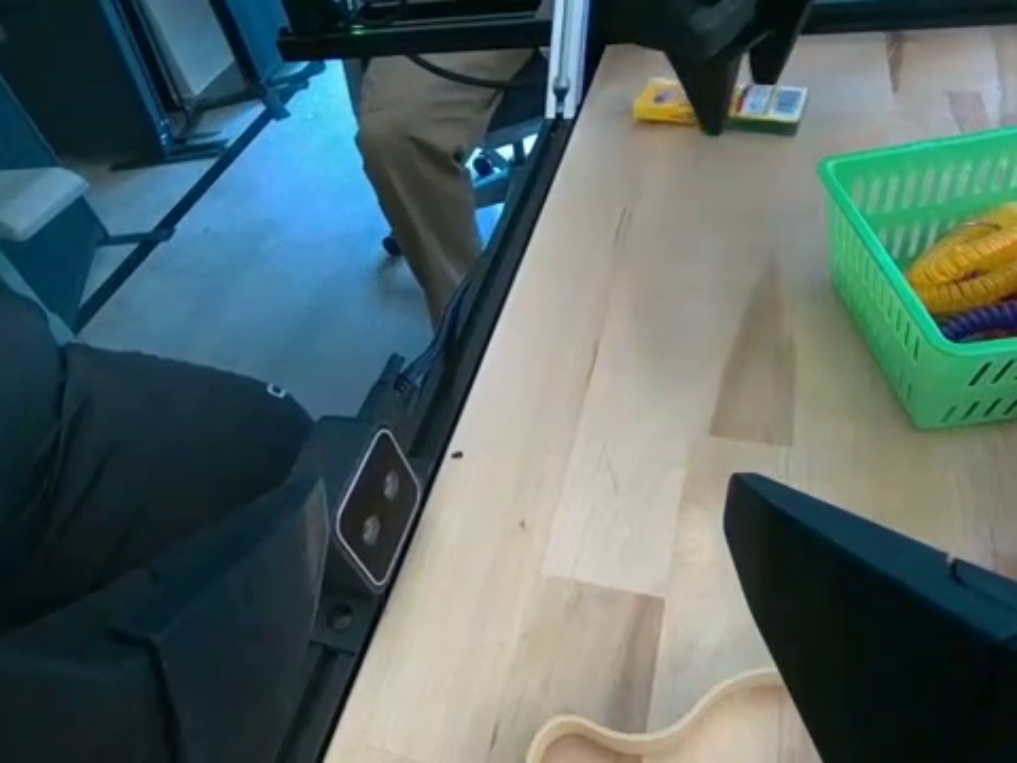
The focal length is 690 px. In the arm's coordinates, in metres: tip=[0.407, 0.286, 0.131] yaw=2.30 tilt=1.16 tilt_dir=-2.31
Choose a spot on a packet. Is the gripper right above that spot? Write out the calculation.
Packet: pixel (768, 102)
Where the gripper would land: (615, 756)
Offset right in the picture ≈ 0.139 m
Offset up in the picture ≈ 0.332 m
Picture right, in the arm's axes = (cos(yaw), sin(yaw)) = (cos(2.30), sin(2.30)) = (-0.666, 0.746)
Picture up, in the arm's axes = (-sin(yaw), cos(yaw)) = (-0.746, -0.666)
Move = offset right × picture right + offset up × picture up = 0.139 × (-0.666, 0.746) + 0.332 × (-0.746, -0.666) = (-0.340, -0.117) m
New position = tip + move = (0.407, 0.286) + (-0.340, -0.117) = (0.067, 0.169) m
Distance to move = √((-0.340)² + (-0.117)²) = 0.360 m
Lined up (within 0.02 m)? 0.360 ≥ 0.02, so no
